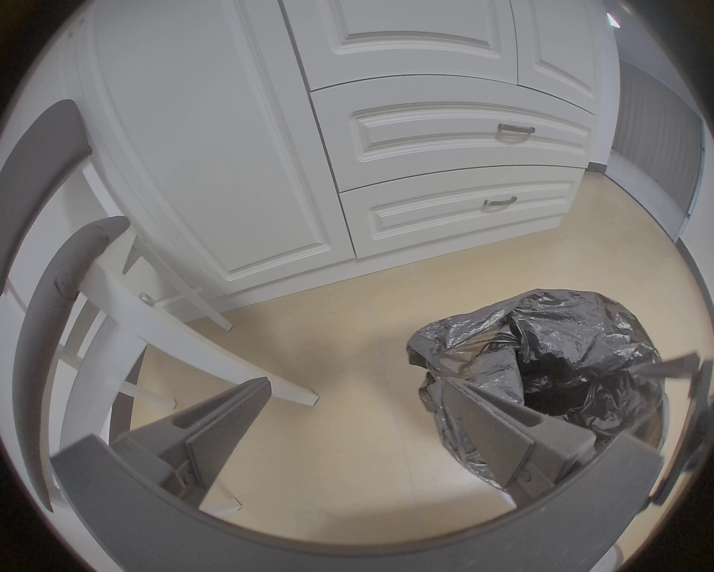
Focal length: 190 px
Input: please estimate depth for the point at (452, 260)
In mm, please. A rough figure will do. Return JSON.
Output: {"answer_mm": 526}
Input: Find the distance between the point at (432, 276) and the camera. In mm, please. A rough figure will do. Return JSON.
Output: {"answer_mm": 509}
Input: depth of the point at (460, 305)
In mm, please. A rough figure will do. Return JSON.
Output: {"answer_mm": 440}
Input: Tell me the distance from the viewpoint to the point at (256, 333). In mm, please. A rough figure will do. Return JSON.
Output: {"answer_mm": 508}
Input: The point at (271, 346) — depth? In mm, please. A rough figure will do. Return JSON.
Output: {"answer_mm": 476}
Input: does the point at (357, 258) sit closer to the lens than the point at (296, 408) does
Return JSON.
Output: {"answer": false}
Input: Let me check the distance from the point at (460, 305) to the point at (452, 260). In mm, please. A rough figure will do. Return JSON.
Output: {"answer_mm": 153}
